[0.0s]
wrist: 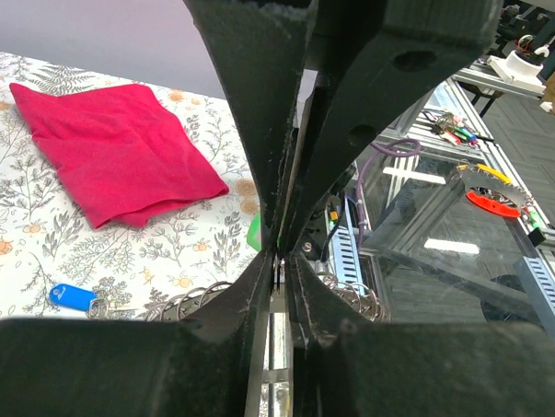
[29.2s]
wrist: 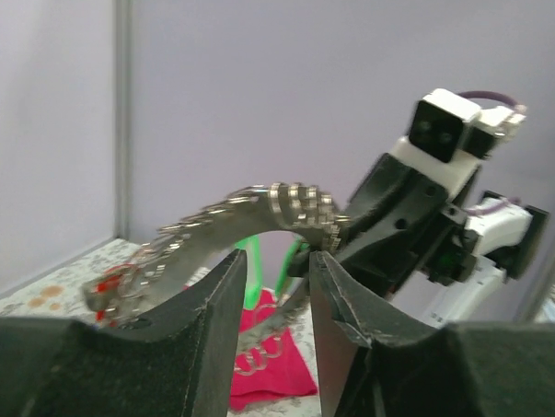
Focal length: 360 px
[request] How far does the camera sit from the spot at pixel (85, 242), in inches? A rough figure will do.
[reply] ~37 inches
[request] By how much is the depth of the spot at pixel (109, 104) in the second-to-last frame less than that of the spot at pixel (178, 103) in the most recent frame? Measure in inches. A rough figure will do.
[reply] 11 inches
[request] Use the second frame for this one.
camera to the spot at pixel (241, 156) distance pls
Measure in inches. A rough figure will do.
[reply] ~34 inches
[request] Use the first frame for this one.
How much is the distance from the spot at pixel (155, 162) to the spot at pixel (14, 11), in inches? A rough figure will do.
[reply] ~17 inches
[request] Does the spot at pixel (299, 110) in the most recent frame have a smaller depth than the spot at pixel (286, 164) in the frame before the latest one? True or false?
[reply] False
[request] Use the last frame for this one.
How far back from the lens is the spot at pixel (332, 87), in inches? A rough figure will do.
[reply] ~29 inches
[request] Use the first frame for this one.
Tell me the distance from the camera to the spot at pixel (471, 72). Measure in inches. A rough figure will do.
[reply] ~46 inches
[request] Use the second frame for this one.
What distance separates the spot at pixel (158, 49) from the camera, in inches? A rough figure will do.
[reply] ~33 inches
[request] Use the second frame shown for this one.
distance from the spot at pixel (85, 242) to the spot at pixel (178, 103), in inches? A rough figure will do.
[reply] ~17 inches
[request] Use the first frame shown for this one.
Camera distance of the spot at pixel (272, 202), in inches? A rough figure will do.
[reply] ~5 inches
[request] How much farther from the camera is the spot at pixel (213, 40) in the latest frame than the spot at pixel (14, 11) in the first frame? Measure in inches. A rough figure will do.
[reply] 6 inches
